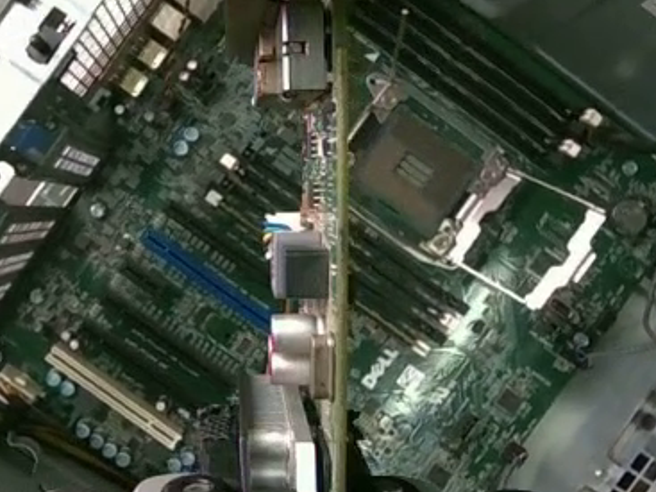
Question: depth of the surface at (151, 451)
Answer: It's about 38.9 centimeters away.

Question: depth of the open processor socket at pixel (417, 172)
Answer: It's about 40.4 centimeters away.

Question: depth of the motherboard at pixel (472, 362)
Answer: It's about 41.5 centimeters away.

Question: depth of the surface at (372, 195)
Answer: It's about 40.0 centimeters away.

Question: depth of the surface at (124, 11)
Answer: It's about 31.4 centimeters away.

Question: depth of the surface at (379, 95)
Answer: It's about 39.5 centimeters away.

